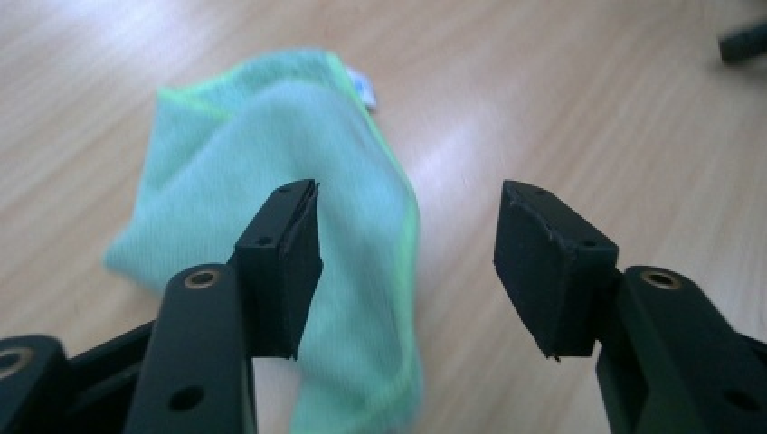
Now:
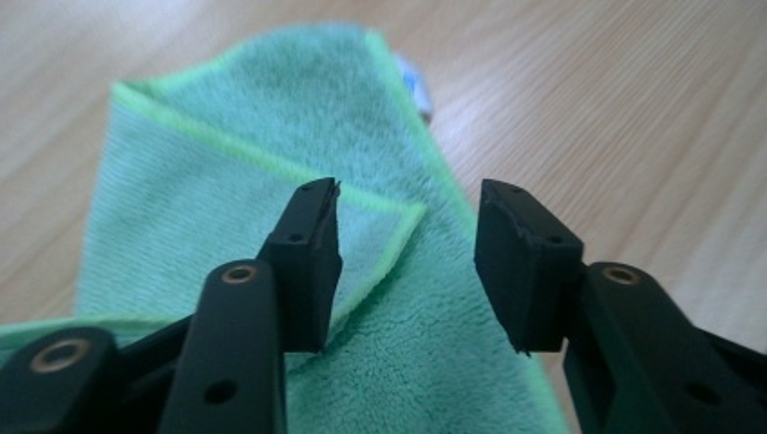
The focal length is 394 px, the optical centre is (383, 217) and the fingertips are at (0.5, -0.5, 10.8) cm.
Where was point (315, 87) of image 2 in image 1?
[295, 93]
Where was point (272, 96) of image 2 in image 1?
[264, 101]
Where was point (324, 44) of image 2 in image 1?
[299, 63]
